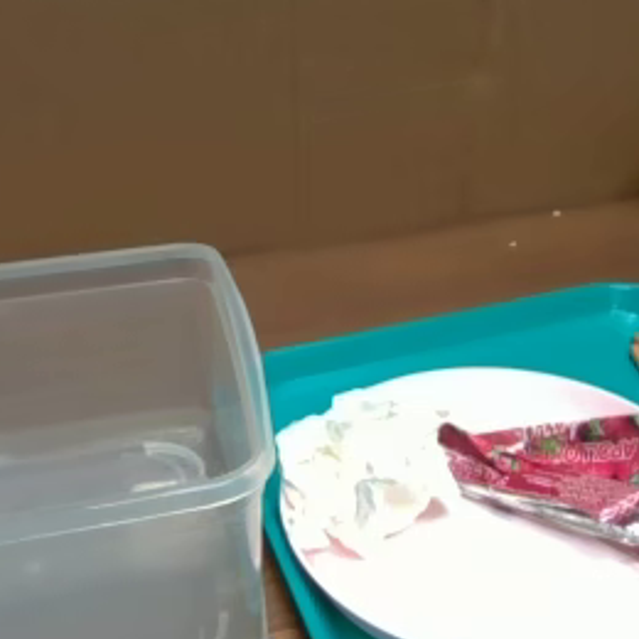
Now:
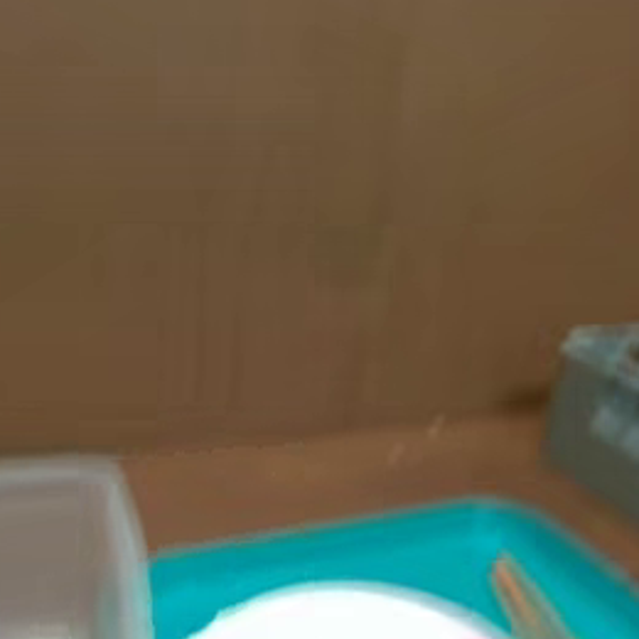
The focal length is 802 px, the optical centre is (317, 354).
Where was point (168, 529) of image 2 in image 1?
[279, 328]
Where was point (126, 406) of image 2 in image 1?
[225, 212]
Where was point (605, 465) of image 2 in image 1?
out of view
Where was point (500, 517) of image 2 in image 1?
[637, 296]
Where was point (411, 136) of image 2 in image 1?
out of view
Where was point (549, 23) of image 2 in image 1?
out of view
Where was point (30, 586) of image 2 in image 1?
[143, 373]
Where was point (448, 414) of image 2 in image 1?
[570, 204]
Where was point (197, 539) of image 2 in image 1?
[310, 336]
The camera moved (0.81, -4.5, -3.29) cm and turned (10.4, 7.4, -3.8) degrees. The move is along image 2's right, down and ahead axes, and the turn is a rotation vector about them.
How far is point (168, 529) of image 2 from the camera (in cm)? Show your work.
Same point in image 1: (279, 328)
Lens distortion: small
Corrected for the turn = (279, 328) rotated by (-10.4, -7.4, 3.8) degrees = (170, 469)
Parallax in y = 469 − 529 = -60 px
Pixels from centre = 469 − 354 = 115 px
Depth = (focal length × move down − pixels from centre × move ahead) ÷ parallax = (802 × (-4.5) − 115 × (-3.29)) ÷ (-60) = (-3609 − (-378.35)) ÷ (-60) = -3230.65 ÷ (-60) = 53.8 cm
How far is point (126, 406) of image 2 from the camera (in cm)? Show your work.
Same point in image 1: (225, 212)
Lens distortion: small
Corrected for the turn = (225, 212) rotated by (-10.4, -7.4, 3.8) degrees = (125, 348)
Parallax in y = 348 − 406 = -58 px
Pixels from centre = 348 − 354 = -6 px
Depth = (focal length × move down − pixels from centre × move ahead) ÷ parallax = (802 × (-4.5) − (-6) × (-3.29)) ÷ (-58) = (-3609 − 19.74) ÷ (-58) = -3628.74 ÷ (-58) = 62.6 cm
